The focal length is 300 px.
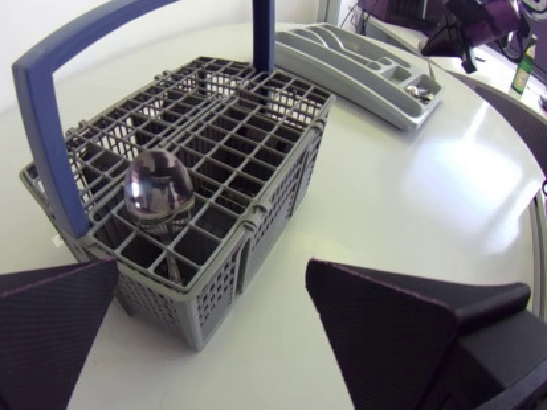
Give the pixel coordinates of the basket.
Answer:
(237, 242)

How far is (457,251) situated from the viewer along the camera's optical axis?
30.9cm

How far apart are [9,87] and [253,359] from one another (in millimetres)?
608

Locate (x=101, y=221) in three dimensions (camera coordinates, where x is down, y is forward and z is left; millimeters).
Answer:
(9, 128, 83)

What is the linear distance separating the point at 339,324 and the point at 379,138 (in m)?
0.394

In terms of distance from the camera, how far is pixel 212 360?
0.668ft

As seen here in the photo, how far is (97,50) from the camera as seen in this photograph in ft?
1.665

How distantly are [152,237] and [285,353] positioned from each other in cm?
15.1

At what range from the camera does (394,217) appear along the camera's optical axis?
1.080ft

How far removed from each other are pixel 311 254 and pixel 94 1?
628mm

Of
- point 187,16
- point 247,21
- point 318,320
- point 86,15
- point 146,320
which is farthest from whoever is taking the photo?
point 247,21

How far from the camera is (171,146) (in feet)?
0.586

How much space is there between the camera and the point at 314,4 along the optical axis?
1178mm

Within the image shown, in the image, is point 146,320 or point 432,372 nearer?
point 432,372

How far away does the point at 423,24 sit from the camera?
1154 millimetres

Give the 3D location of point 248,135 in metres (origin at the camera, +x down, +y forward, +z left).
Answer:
(-0.047, 0.200, 0.016)

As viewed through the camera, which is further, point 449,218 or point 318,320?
point 449,218

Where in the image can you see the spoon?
[158,185]

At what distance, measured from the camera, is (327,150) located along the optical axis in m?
0.393
